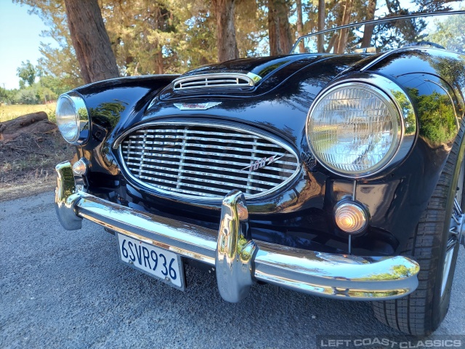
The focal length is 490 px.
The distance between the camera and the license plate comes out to 1.48 metres.
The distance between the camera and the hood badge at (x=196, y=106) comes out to 1.50 metres.
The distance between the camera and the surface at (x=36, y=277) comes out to 1.83 metres.
